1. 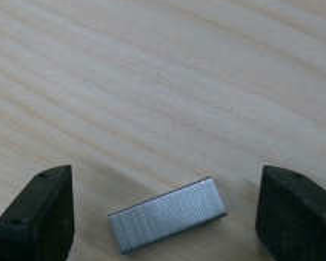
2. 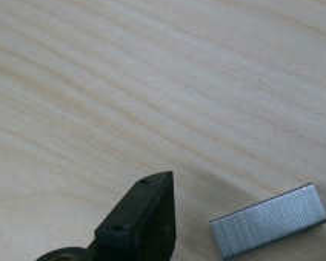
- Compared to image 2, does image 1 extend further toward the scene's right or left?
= right
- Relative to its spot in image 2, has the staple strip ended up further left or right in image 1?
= left
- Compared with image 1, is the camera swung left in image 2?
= yes
